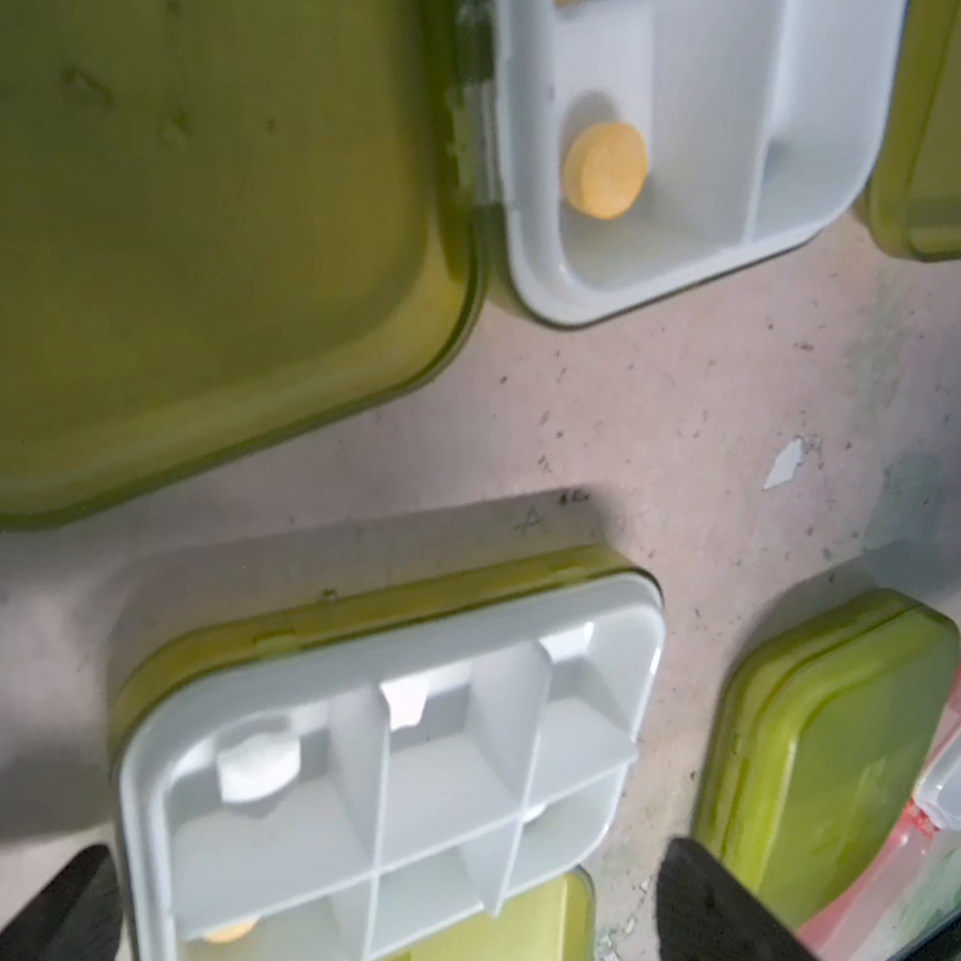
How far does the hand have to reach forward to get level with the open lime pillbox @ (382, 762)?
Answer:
Still 0.009 m.
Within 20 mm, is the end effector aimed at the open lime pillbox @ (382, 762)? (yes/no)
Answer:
yes
